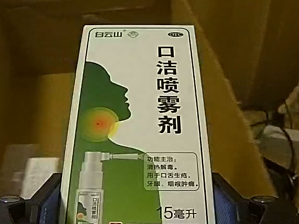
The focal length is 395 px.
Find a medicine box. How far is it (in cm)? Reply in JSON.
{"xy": [138, 139], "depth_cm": 13.6}
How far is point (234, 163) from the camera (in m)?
0.289
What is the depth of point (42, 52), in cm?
48.5
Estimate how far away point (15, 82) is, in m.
0.487
